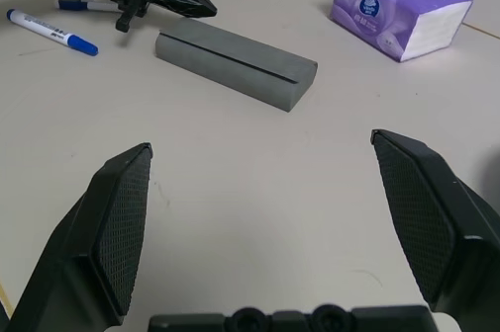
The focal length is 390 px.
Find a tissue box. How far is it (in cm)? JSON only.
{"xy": [408, 22], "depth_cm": 40.7}
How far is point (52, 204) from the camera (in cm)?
26.4
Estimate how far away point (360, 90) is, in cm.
39.1
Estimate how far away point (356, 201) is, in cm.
28.5
